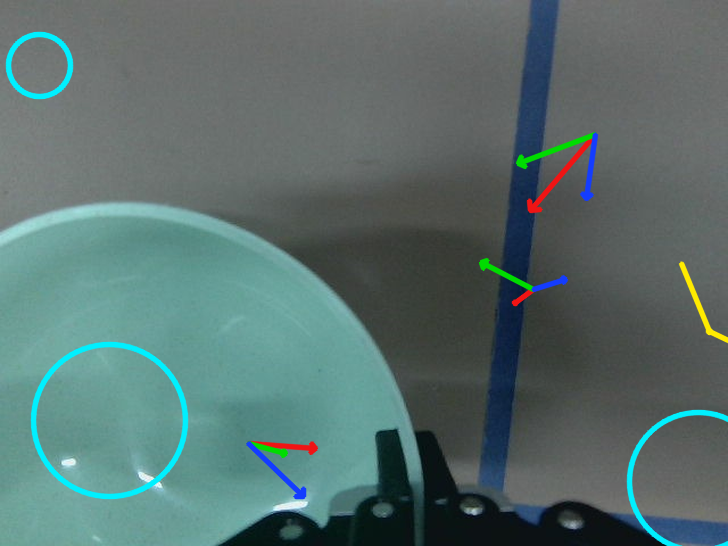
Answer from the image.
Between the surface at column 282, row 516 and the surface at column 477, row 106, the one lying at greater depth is the surface at column 477, row 106.
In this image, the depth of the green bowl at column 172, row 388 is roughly seven inches.
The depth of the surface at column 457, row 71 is seven inches.
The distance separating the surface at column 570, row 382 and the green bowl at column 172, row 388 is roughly six inches.
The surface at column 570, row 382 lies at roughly eight inches from the camera.
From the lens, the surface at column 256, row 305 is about seven inches away.
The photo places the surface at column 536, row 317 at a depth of seven inches.
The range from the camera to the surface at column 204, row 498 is seven inches.
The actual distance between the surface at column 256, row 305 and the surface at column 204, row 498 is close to three inches.
